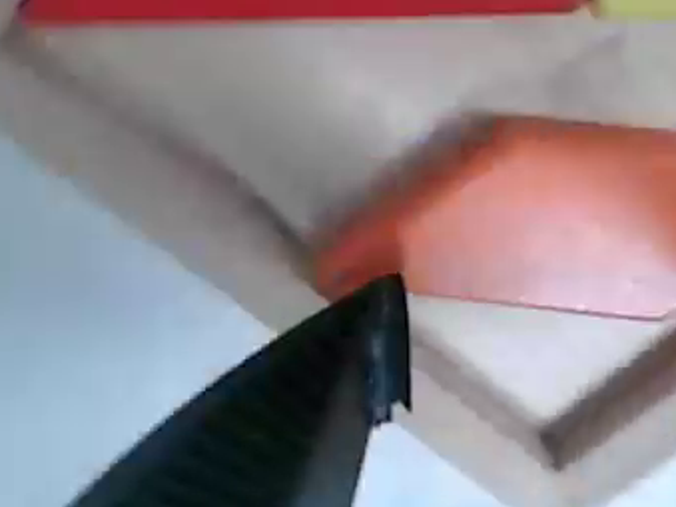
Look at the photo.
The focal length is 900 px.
Query: The spot at x=653, y=204 or the spot at x=631, y=388, farther from camera?
Result: The spot at x=631, y=388
Query: The spot at x=535, y=282 is how far from the camera, in cm? No need to be exact. Write numbers in words.
Result: Fourteen centimetres
Query: Estimate how far from the lens the spot at x=236, y=260 is. Use cm. No need to be exact. Write numbers in words.
Result: Fifteen centimetres
Query: Say whether the spot at x=467, y=152 is located less than 30 centimetres from the camera that shot this.
Result: Yes
Query: What distance separates the spot at x=541, y=136 from the camera, in cm? No need to be exact. Write numbers in words.
Result: Thirteen centimetres
Query: Please determine how far apart the spot at x=653, y=204 and the spot at x=631, y=388 are. Use cm. No need to be exact. Write numbers in words.
Result: Four centimetres
Query: Tell me the distance from the viewpoint to the spot at x=62, y=44. Use cm. No need to be exact. Write numbers in words.
Result: Thirteen centimetres
